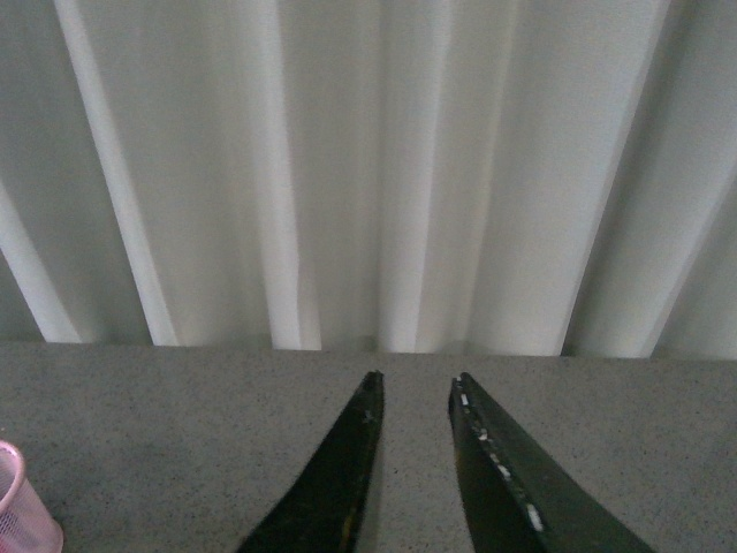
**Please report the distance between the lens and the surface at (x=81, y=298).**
56.9 centimeters.

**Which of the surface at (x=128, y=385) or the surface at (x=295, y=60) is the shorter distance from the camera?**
The surface at (x=295, y=60).

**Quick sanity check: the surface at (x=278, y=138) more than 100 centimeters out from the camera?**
No.

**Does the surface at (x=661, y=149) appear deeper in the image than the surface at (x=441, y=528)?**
Yes.

